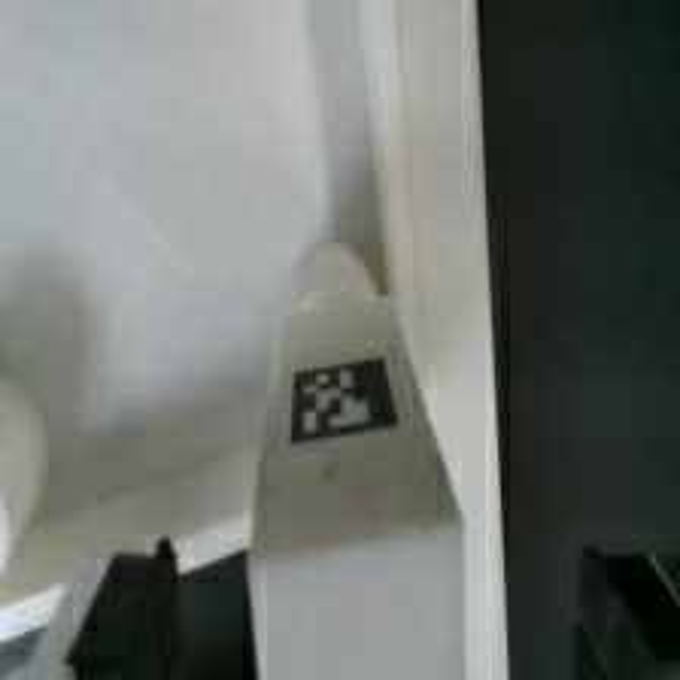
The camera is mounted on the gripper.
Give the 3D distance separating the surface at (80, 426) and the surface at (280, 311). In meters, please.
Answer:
About 0.071 m.
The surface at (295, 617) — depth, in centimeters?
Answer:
About 6.9 cm.
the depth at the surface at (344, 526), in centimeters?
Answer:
About 7.1 cm.
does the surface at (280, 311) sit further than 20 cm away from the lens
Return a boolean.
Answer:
False
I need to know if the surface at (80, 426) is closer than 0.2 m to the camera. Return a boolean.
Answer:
True
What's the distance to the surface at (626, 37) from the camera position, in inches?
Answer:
About 6.2 in.
